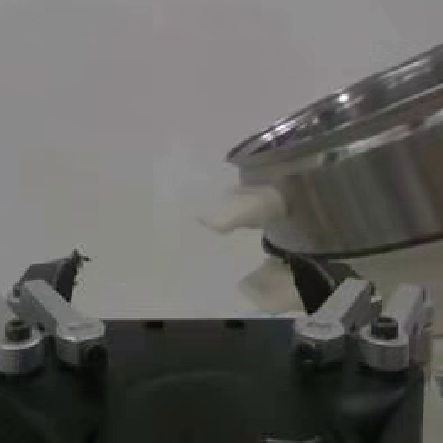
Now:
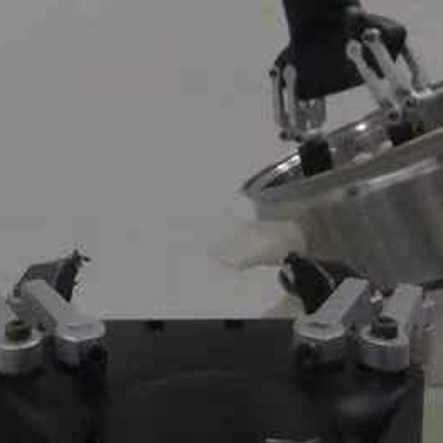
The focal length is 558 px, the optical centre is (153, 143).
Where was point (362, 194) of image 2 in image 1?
[340, 159]
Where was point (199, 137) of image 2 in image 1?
[186, 107]
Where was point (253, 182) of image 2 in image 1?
[238, 151]
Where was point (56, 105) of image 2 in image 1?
[45, 75]
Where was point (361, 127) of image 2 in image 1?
[342, 98]
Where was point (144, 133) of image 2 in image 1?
[132, 104]
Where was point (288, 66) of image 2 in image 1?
moved
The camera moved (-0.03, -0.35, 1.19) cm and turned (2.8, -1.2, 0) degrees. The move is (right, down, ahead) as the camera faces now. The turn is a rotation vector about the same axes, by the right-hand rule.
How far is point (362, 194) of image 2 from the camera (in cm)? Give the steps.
In image 1: (340, 159)
Lens distortion: small
With the camera's turn undone = (340, 159) rotated by (-2.8, 1.2, 0) degrees = (354, 187)
Parallax in x = 354 - 362 = -8 px, too small to triangulate
Depth ≈ 28.6 cm
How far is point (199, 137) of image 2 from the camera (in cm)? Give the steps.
In image 1: (186, 107)
Lens distortion: small
With the camera's turn undone = (186, 107) rotated by (-2.8, 1.2, 0) degrees = (198, 134)
Parallax in y = 134 - 137 = -3 px, too small to triangulate
Depth ≈ 67.4 cm
